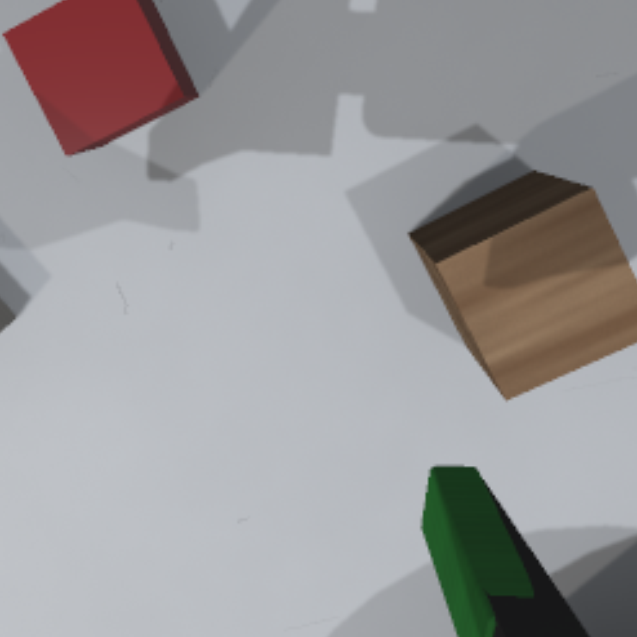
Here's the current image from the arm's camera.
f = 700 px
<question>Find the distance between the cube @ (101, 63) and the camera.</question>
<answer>Approximately 14.5 centimetres.</answer>
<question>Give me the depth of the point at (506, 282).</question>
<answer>The camera is 16.0 centimetres from the point at (506, 282).</answer>
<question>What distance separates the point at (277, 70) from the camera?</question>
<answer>About 17.7 centimetres.</answer>
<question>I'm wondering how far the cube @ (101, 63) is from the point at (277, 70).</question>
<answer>Approximately 4.9 centimetres.</answer>
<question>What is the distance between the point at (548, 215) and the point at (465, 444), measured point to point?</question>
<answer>Straight line: 8.0 centimetres.</answer>
